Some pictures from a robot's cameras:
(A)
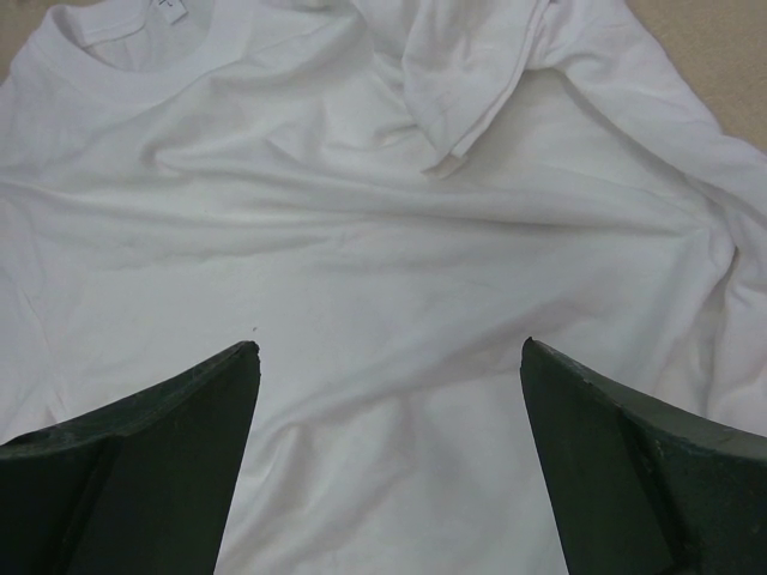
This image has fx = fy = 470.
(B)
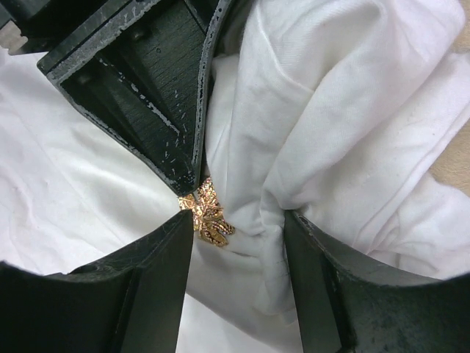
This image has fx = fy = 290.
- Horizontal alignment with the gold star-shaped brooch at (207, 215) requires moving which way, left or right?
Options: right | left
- left
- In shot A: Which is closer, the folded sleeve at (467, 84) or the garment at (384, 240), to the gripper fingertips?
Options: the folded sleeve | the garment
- the garment
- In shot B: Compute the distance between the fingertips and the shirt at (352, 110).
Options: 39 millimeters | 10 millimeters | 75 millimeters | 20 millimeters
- 75 millimeters
